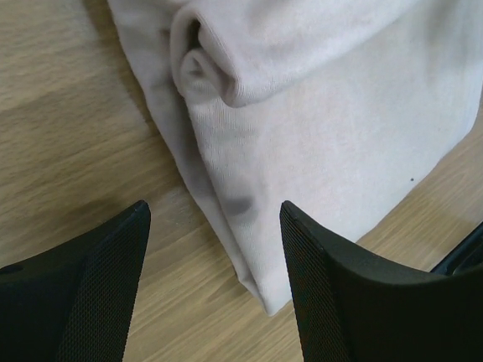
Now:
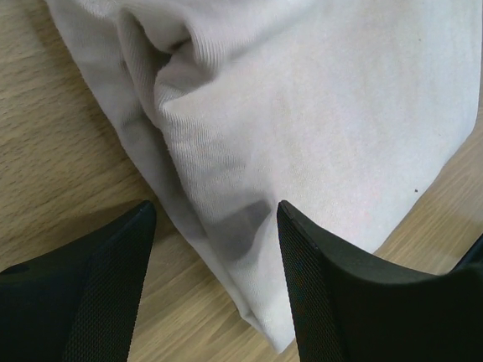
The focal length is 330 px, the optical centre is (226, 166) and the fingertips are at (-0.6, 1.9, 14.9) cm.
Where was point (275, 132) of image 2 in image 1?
[288, 109]
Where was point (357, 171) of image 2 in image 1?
[359, 154]
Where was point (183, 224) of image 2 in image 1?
[194, 187]
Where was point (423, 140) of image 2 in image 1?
[423, 132]
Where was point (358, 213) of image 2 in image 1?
[356, 193]
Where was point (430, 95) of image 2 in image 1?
[431, 92]
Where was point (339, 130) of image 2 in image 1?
[347, 113]
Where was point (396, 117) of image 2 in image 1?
[398, 107]
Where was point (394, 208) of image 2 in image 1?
[390, 193]
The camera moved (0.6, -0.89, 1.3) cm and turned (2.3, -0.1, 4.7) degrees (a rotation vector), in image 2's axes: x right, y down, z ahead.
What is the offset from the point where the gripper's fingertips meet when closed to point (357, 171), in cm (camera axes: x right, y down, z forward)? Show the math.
Match in image 1: (359, 154)
Lens distortion: small
Without the rotation = (359, 154) rotated by (-2.3, 0.1, -4.7) degrees = (359, 156)
Shift in y = 156 - 171 = -15 px
Pixels from centre = 156 - 166 = -10 px
Depth = (focal length * move down - pixels from centre * move ahead) / shift = (330 * (-0.89) - (-10) * 1.3) / (-15) = (-293.7 - (-13)) / (-15) = -280.7 / (-15) = 18.7 cm
Right of the camera = (x - centre x) * depth / focal length = (357 - 226) * 18.7 / 330 = 7.4 cm
Down from the camera = (y - centre y) * depth / focal length = (171 - 166) * 18.7 / 330 = 0.3 cm
Offset = (right, down, depth) - fingertips = (7.4, 0.3, 18.7) - (-0.6, 1.9, 14.9) = (8.0, -1.6, 3.8) cm
Between the fingers? no
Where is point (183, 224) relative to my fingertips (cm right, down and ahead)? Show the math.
Match in image 1: (194, 187)
Lens distortion: small
Without the rotation = (194, 187) rotated by (-2.3, 0.1, -4.7) degrees = (197, 203)
Shift in y = 203 - 224 = -21 px
Pixels from centre = 203 - 166 = 37 px
Depth = (focal length * move down - pixels from centre * move ahead) / shift = (330 * (-0.89) - 37 * 1.3) / (-21) = (-293.7 - 48.1) / (-21) = -341.8 / (-21) = 16.3 cm
Right of the camera = (x - centre x) * depth / focal length = (183 - 226) * 16.3 / 330 = -2.1 cm
Down from the camera = (y - centre y) * depth / focal length = (224 - 166) * 16.3 / 330 = 2.9 cm
Offset = (right, down, depth) - fingertips = (-2.1, 2.9, 16.3) - (-0.6, 1.9, 14.9) = (-1.5, 1.0, 1.4) cm
Between the fingers? maybe
